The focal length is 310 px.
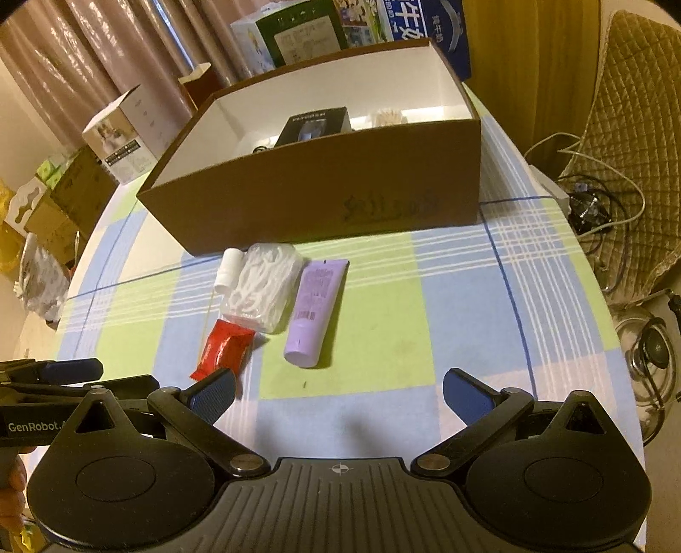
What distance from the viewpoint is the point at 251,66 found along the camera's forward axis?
0.544 meters

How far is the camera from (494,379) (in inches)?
8.37

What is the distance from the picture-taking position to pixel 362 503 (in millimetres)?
47

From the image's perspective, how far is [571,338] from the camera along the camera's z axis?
0.674 ft

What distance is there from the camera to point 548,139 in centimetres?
65.2

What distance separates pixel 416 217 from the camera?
289 millimetres

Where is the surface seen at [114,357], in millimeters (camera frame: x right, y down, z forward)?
(-299, 84, 340)

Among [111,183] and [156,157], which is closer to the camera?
[156,157]

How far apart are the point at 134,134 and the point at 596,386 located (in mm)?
822

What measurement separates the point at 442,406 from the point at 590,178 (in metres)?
0.788

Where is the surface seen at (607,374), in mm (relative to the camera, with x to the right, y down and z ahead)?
(211, 63, 179)

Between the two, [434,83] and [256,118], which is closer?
[434,83]

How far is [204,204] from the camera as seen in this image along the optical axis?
0.964 ft

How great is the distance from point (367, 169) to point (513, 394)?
212mm

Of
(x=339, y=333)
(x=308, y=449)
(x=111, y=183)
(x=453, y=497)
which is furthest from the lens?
(x=111, y=183)

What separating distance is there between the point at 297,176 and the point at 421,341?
17.1 centimetres

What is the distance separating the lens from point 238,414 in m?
0.256
